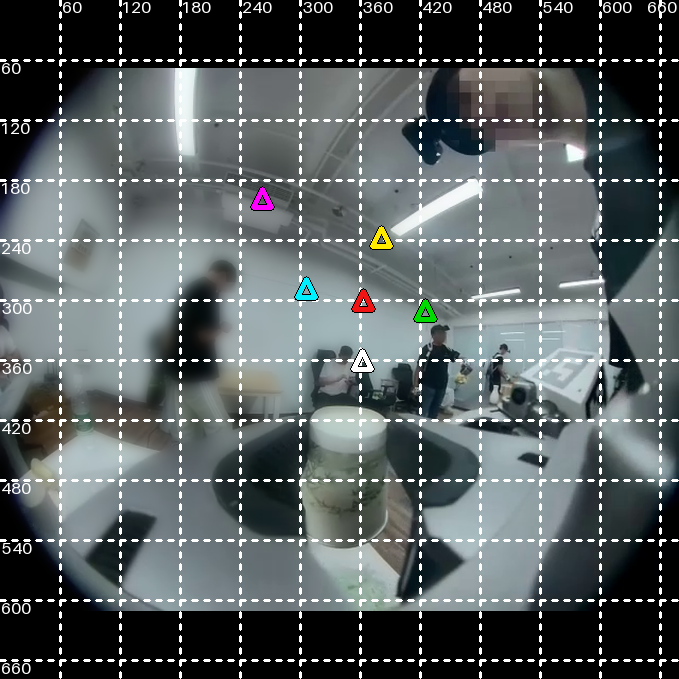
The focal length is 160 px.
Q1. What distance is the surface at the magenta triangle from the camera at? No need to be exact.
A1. Looks like 5 feet.

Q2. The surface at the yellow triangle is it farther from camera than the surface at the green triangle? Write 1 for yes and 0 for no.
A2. 0

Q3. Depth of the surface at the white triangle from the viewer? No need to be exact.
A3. It's roughly 10 feet from the lens.

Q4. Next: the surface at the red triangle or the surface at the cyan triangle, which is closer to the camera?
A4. That's the surface at the cyan triangle.

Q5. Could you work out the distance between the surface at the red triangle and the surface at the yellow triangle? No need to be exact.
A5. approx 4 feet

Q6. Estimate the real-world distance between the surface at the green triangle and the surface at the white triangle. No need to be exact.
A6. Best guess: 9 feet.

